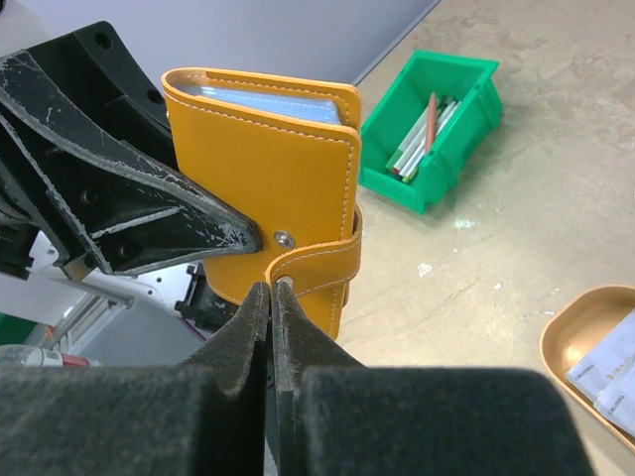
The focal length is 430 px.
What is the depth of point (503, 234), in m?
0.474
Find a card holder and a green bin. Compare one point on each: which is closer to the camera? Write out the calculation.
Card holder: pixel (274, 161), depth ≈ 14.3 cm
Green bin: pixel (449, 74), depth ≈ 53.1 cm
Depths: 14.3 < 53.1
Closer: card holder
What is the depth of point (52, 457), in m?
0.030
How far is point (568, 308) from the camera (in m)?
0.373
